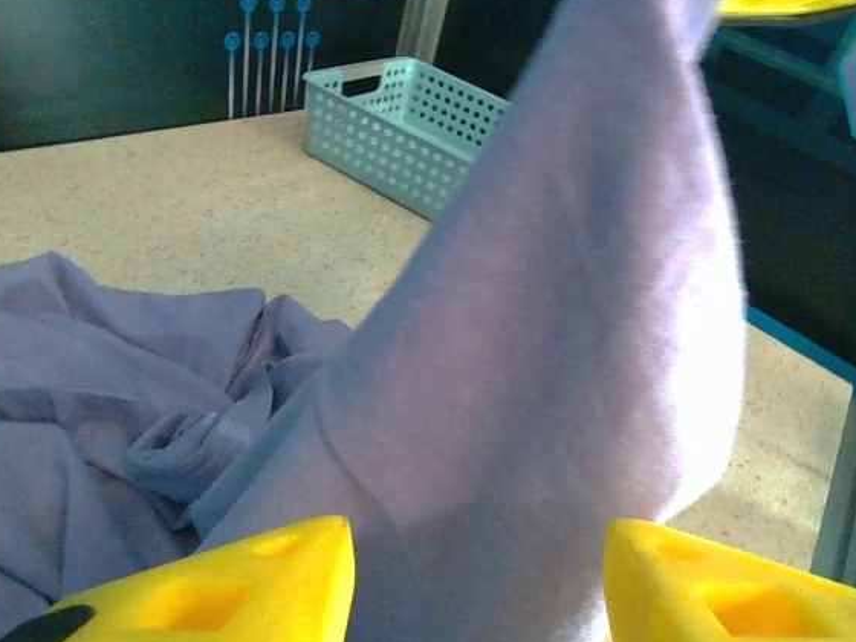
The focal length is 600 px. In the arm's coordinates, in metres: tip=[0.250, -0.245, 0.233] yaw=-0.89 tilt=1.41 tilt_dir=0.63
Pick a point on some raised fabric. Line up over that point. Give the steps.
Raised fabric: at (561, 347)
Spot straight below the gripper: (431, 639)
Error right in the picture ≈ 0.007 m
Error up in the picture ≈ 0.021 m
Picture right, in the arm's axes = (cos(yaw), sin(yaw)) = (cos(-0.89), sin(-0.89)) = (0.629, -0.777)
Picture up, in the arm's axes = (-sin(yaw), cos(yaw)) = (0.777, 0.629)
Move = error right × picture right + error up × picture up = 0.007 × (0.629, -0.777) + 0.021 × (0.777, 0.629) = (0.021, 0.008) m
Goal = tip + move = (0.250, -0.245) + (0.021, 0.008) = (0.271, -0.237) m
Distance to move = √(0.021² + 0.008²) = 0.022 m
Lined up before the move (within 0.02 m)? 0.022 ≥ 0.02, so no
